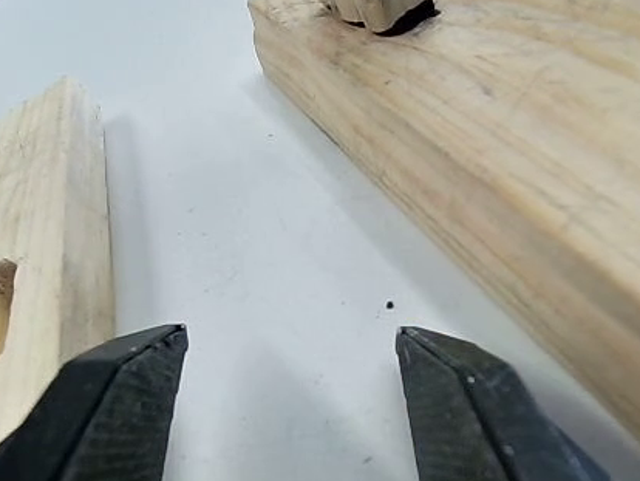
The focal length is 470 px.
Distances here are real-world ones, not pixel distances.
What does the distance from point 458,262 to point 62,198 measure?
107 mm

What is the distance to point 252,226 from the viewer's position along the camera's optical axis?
0.141 metres

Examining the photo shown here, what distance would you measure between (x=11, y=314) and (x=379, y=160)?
0.320ft

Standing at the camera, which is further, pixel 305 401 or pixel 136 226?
pixel 136 226

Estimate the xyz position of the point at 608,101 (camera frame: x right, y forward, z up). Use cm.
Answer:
(5.3, 9.3, 2.5)

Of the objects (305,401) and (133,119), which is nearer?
(305,401)

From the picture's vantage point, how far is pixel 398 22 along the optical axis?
13.2cm

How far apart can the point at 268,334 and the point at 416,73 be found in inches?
2.78

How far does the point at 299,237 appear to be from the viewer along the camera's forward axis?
134mm

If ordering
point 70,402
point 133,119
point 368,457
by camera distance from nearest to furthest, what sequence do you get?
point 70,402 < point 368,457 < point 133,119

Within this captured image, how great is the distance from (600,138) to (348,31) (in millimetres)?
78

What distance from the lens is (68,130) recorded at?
0.160 metres

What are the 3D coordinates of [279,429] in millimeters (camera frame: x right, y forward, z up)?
(-9, 95, -40)

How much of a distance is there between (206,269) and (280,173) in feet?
0.138

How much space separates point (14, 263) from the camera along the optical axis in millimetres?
117

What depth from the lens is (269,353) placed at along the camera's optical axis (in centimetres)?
10.9

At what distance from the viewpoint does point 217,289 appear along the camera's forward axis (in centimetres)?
12.7

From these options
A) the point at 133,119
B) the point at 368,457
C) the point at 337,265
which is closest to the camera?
the point at 368,457

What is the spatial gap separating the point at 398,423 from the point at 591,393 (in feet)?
0.118

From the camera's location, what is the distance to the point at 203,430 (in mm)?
98

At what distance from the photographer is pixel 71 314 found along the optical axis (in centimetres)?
10.4

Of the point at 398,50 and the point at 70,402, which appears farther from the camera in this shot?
the point at 398,50

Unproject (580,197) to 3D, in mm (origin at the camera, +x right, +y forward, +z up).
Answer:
(42, 79, 6)
